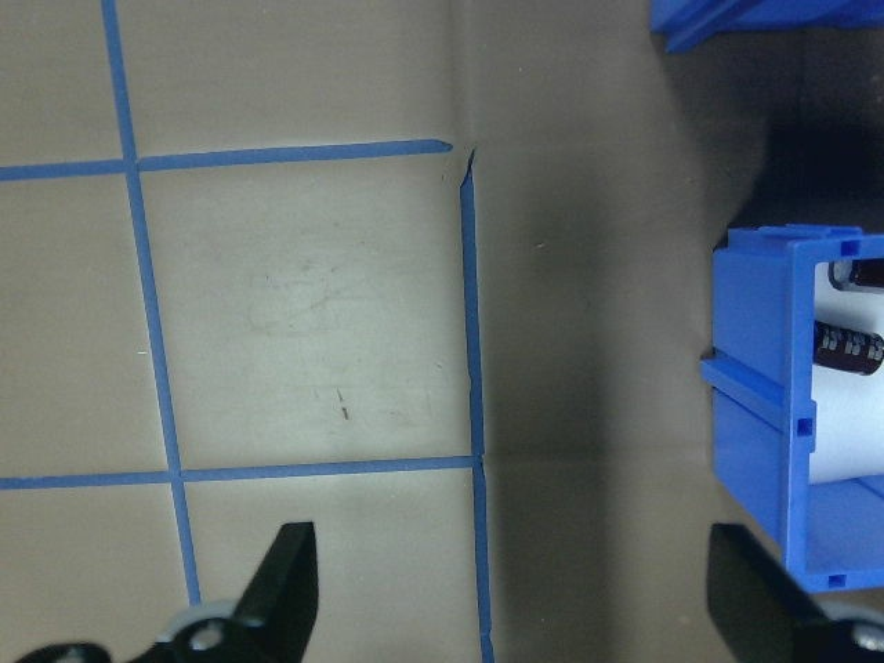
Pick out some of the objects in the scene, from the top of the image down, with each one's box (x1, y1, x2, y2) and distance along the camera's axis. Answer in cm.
blue plastic bin: [702, 225, 884, 591]; 42.3 cm
black cylindrical capacitor: [814, 320, 884, 376]; 44.7 cm

